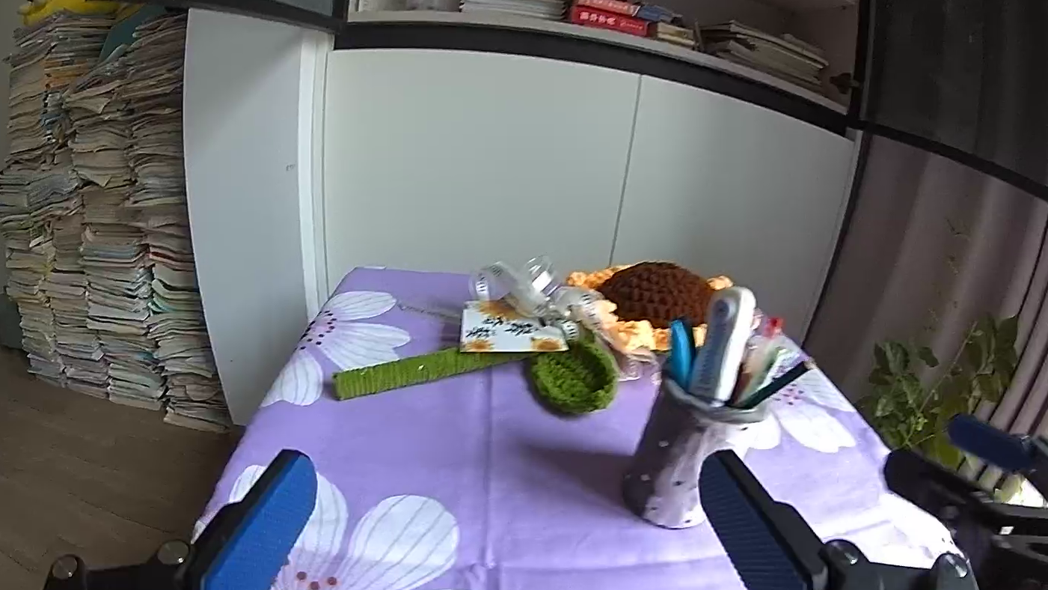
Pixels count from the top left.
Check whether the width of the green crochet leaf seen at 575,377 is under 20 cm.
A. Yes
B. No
A.
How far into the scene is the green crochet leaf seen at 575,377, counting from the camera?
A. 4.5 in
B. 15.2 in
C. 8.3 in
B.
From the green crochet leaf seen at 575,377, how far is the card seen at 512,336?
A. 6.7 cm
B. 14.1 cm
A.
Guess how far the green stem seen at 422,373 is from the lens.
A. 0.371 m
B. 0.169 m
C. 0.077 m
A.
